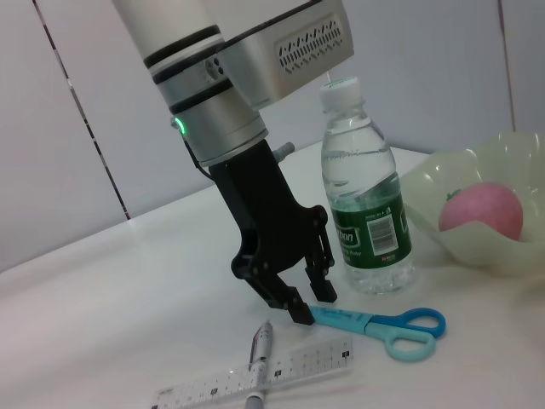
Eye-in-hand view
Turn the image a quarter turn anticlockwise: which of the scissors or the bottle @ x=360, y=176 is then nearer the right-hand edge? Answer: The scissors.
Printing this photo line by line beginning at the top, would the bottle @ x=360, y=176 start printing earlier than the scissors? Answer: Yes.
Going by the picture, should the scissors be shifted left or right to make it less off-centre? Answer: Left.
